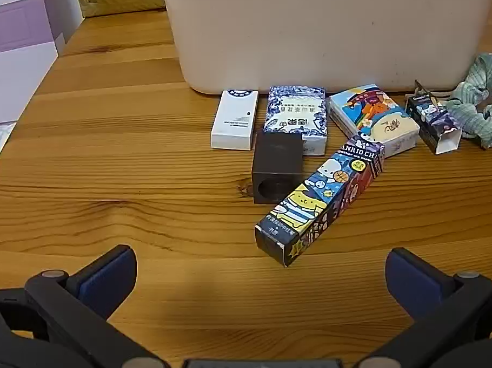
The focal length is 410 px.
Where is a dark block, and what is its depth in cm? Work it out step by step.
Location: (276, 165)
Opposite edges: (252, 166), (303, 170)
Span in pixels = √((303 − 252)² + (170 − 166)²) = 51 px
Physical span ≈ 3.3 cm
Depth = focal length × physical span / span in pixels = 410 × 3.3 / 51 = 26.5 cm
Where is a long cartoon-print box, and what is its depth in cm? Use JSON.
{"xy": [318, 203], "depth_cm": 24.8}
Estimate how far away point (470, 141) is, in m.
0.315
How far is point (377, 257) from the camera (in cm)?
24.4
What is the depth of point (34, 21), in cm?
62.8
